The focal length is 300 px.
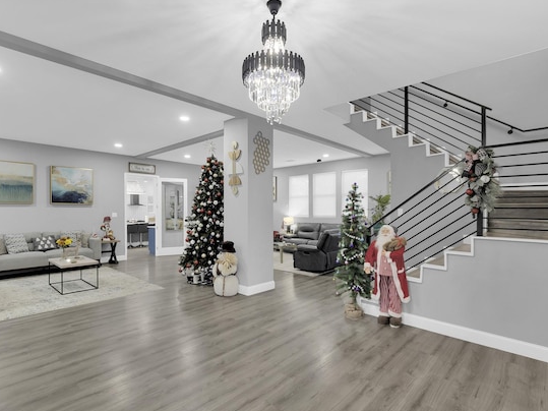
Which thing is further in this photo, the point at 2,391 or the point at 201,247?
the point at 201,247

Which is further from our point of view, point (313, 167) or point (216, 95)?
point (313, 167)

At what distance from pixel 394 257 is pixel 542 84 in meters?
3.92

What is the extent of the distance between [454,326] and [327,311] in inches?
57.9

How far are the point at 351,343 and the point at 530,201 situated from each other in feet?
11.2

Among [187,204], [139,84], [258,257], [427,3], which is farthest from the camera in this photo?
[187,204]

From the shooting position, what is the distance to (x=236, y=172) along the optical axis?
489 centimetres

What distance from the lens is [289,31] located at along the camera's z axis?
2611 mm

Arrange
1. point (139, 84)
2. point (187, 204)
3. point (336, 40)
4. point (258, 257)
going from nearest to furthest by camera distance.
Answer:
point (336, 40)
point (139, 84)
point (258, 257)
point (187, 204)

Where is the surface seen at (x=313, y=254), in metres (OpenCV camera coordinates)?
(0.85, 1.06, 6.44)

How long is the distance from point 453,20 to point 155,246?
338 inches

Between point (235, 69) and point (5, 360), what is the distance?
364 cm

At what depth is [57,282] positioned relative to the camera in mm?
5618

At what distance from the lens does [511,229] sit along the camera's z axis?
3.59m

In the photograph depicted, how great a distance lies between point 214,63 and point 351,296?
3309 millimetres

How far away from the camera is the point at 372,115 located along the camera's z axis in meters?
5.48

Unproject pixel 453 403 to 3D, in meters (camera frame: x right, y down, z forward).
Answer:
(1.30, 1.43, 2.19)

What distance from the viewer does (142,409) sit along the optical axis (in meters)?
2.07

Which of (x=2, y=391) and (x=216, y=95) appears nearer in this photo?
(x=2, y=391)

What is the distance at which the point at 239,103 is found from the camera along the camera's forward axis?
168 inches

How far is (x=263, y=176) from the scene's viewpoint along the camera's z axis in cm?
502

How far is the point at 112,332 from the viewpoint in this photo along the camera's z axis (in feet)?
11.0

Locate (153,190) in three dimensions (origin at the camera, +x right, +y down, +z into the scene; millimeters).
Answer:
(-3704, -452, 8975)
